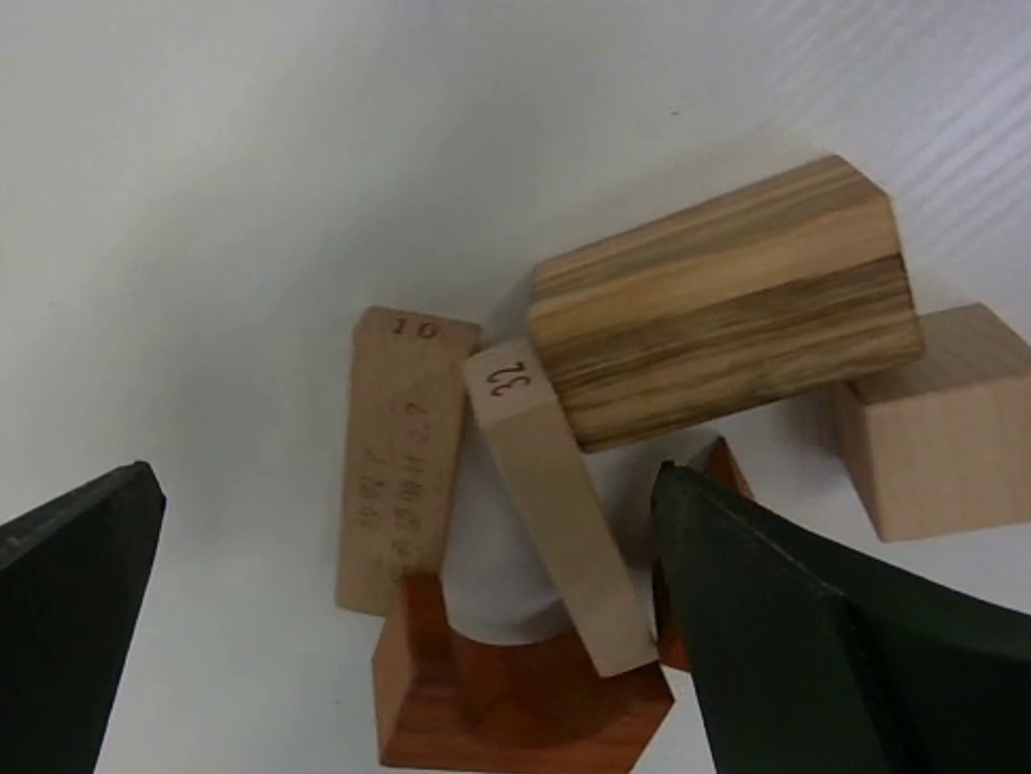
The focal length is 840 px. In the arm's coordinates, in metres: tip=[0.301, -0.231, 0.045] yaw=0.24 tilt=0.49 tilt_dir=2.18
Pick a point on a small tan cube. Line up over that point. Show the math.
Small tan cube: pixel (949, 436)
Spot straight below the gripper: (430, 417)
Offset right in the picture ≈ 0.092 m
Offset up in the picture ≈ 0.011 m (measured parallel to the ground, though from here the point appears below the landing spot)
Picture right, in the arm's axes = (cos(yaw), sin(yaw)) = (cos(0.24), sin(0.24)) = (0.971, 0.238)
Picture up, in the arm's axes = (-sin(yaw), cos(yaw)) = (-0.238, 0.971)
Move = offset right × picture right + offset up × picture up = 0.092 × (0.971, 0.238) + 0.011 × (-0.238, 0.971) = (0.087, 0.033) m
New position = tip + move = (0.301, -0.231) + (0.087, 0.033) = (0.388, -0.198) m
Length of the move = √(0.087² + 0.033²) = 0.093 m
Lined up before moving (within 0.02 m)? 0.093 ≥ 0.02, so no
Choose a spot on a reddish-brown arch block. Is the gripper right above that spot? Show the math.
Reddish-brown arch block: pixel (462, 707)
Spot straight below the gripper: (430, 417)
Offset right in the picture ≈ 0.011 m
Offset up in the picture ≈ -0.056 m
Picture right, in the arm's axes = (cos(yaw), sin(yaw)) = (cos(0.24), sin(0.24)) = (0.971, 0.238)
Picture up, in the arm's axes = (-sin(yaw), cos(yaw)) = (-0.238, 0.971)
Move = offset right × picture right + offset up × picture up = 0.011 × (0.971, 0.238) + (-0.056) × (-0.238, 0.971) = (0.024, -0.052) m
New position = tip + move = (0.301, -0.231) + (0.024, -0.052) = (0.325, -0.283) m
Length of the move = √(0.024² + (-0.052)²) = 0.057 m
Lined up (within 0.02 m)? 0.057 ≥ 0.02, so no
